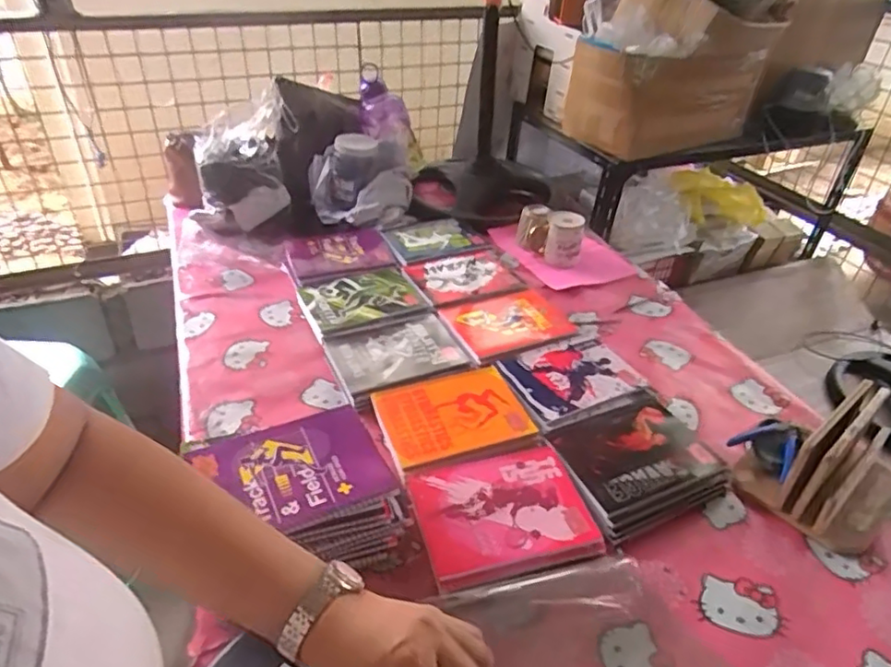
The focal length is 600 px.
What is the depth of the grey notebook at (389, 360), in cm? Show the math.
Endpoints: (333, 370), (454, 335)
True span ≈ 20.1 cm
Span in the image = √((454 - 333)² + (370 - 335)²) = 126 px
Depth = focal length × true span / span in the image = 600 × 20.1 / 126 = 95.7 cm
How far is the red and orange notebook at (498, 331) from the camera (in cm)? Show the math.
Endpoints: (437, 310), (575, 331)
True span ≈ 24.5 cm
Span in the image = √((575 - 437)² + (331 - 310)²) = 140 px
Depth = focal length × true span / span in the image = 600 × 24.5 / 140 = 105.0 cm
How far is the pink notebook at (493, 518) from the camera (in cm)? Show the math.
Endpoints: (421, 537), (582, 497)
True span ≈ 20.2 cm
Span in the image = √((582 - 421)² + (537 - 497)²) = 166 px
Depth = focal length × true span / span in the image = 600 × 20.2 / 166 = 73.0 cm
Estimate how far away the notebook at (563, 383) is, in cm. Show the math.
Endpoints: (497, 363), (646, 387)
True span ≈ 23.7 cm
Span in the image = √((646 - 497)² + (387 - 363)²) = 151 px
Depth = focal length × true span / span in the image = 600 × 23.7 / 151 = 94.2 cm
